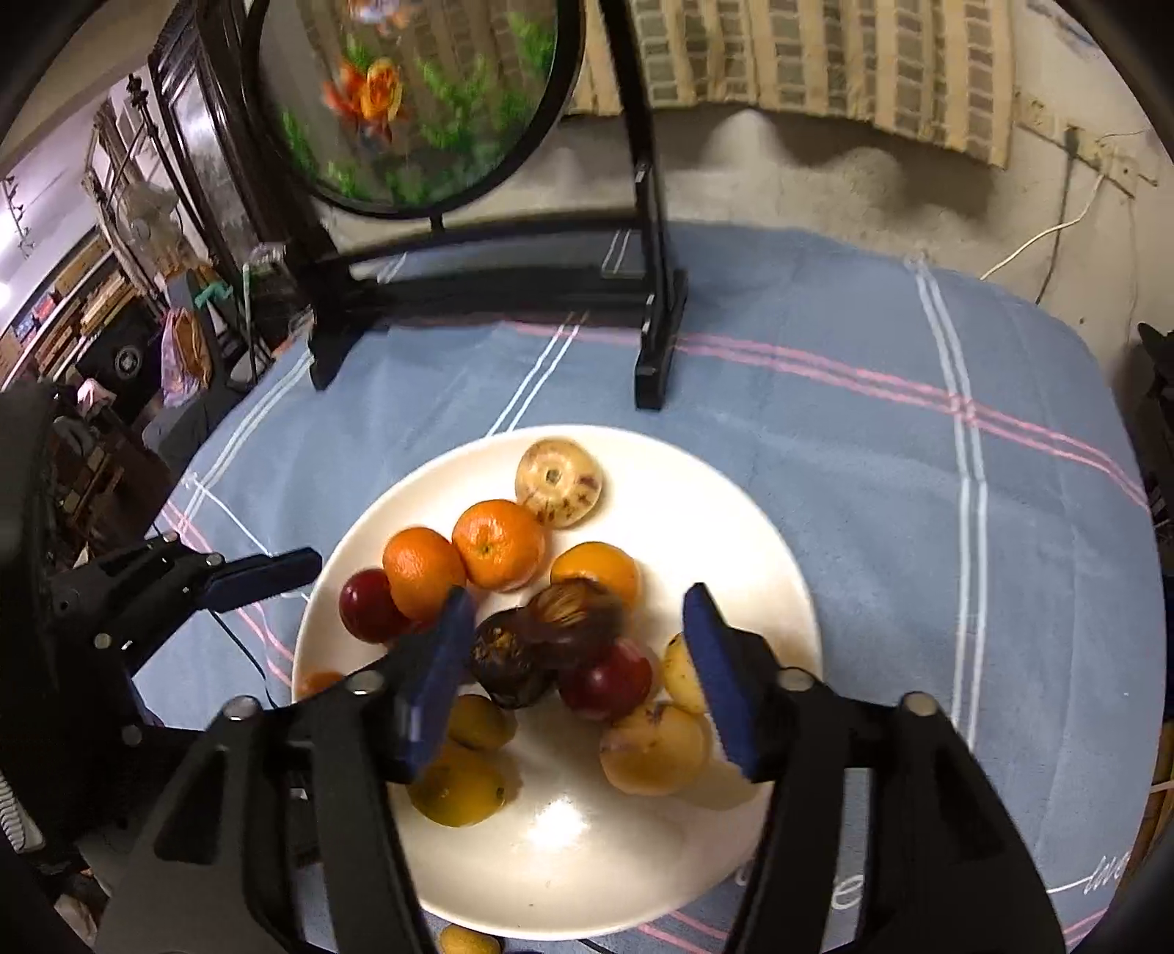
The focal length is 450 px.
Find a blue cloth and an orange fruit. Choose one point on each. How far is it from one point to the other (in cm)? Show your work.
Blue cloth: at (927, 435), depth: about 21.5 cm
Orange fruit: at (499, 538), depth: about 20.3 cm
Offset across the image: about 25.4 cm
Depth offset = 21.5 - 20.3 = 1.2 cm
Total distance = sqrt(offset across the image^2 + depth offset^2) = sqrt(25.4^2 + 1.2^2) = 25.4 cm
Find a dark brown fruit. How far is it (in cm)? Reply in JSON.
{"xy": [503, 664], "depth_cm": 18.1}
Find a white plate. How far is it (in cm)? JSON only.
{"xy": [577, 859], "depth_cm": 14.2}
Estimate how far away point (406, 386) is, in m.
0.354
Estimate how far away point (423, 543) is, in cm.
19.0
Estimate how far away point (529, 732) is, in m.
0.184
